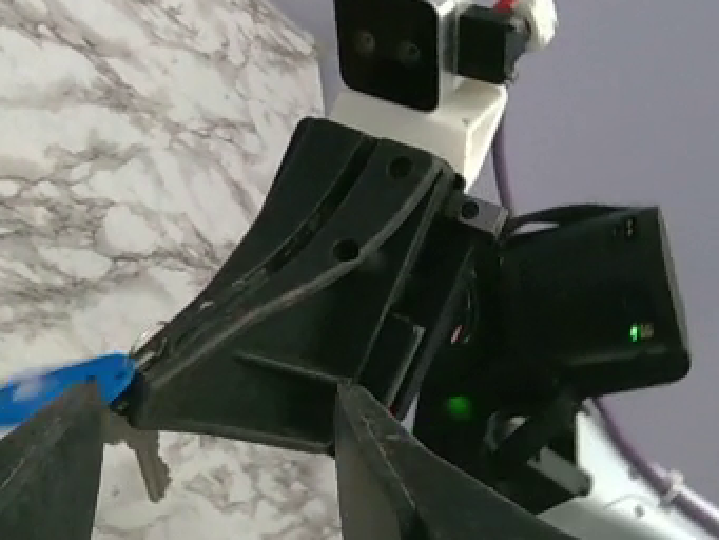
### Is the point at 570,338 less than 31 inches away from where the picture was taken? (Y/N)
Y

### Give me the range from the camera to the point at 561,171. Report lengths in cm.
roughly 100 centimeters

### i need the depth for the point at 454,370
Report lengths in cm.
roughly 36 centimeters

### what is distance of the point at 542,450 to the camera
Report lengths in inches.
roughly 15 inches

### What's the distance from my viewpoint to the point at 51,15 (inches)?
roughly 27 inches

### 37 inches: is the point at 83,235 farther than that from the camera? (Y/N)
N

